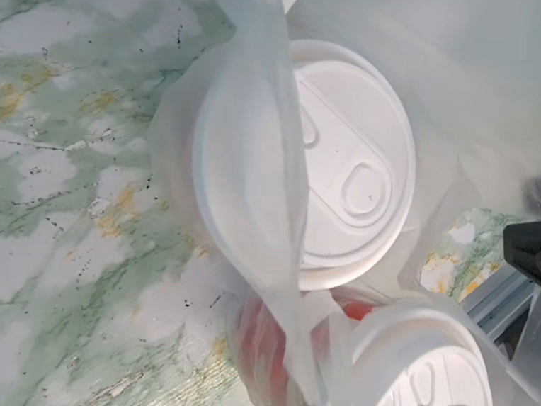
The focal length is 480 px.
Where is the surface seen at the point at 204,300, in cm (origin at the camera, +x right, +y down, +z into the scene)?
(-4.0, 6.0, 34.2)

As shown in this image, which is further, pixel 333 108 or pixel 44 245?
pixel 44 245

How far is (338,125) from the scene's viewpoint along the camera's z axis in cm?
17.5

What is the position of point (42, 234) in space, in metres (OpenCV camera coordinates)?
(-0.125, 0.015, 0.307)

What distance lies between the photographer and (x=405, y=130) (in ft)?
0.616

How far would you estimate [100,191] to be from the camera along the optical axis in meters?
0.317

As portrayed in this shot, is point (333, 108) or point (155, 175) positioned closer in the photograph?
point (333, 108)

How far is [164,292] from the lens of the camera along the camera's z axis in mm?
333

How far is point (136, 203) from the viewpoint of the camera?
32.4 cm

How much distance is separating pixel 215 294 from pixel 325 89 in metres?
0.205

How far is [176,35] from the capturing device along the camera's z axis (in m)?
0.328

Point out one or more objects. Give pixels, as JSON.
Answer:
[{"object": "handle strip", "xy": [282, 117]}]

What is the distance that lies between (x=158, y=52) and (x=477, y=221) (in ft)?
1.028

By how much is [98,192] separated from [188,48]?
0.103m

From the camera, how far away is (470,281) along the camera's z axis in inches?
17.11

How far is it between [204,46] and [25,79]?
4.09 inches

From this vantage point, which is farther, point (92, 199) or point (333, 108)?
point (92, 199)

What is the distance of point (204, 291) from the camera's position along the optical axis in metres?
0.342
